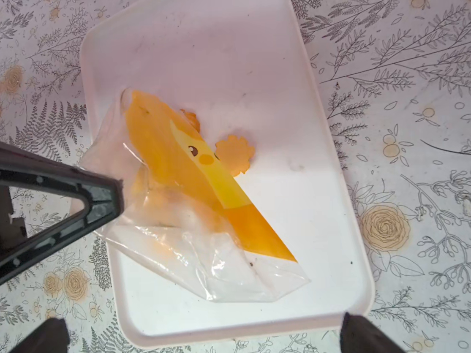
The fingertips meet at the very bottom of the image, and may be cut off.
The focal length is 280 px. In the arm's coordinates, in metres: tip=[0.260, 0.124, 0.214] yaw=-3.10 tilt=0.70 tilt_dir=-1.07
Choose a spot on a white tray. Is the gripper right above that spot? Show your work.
White tray: at (240, 35)
Going straight down, the gripper lands at: (277, 260)
Gap right in the picture ≈ -0.030 m
Gap up in the picture ≈ 0.229 m
Picture right, in the arm's axes = (cos(yaw), sin(yaw)) = (cos(-3.10), sin(-3.10)) = (-0.999, -0.042)
Picture up, in the arm's axes = (-sin(yaw), cos(yaw)) = (0.042, -0.999)
Move = gap right × picture right + gap up × picture up = -0.030 × (-0.999, -0.042) + 0.229 × (0.042, -0.999) = (0.040, -0.228) m
Target = tip + move = (0.260, 0.124) + (0.040, -0.228) = (0.300, -0.104) m
Distance to move = √(0.040² + (-0.228)²) = 0.231 m
Lined up (within 0.02 m)? 0.231 ≥ 0.02, so no
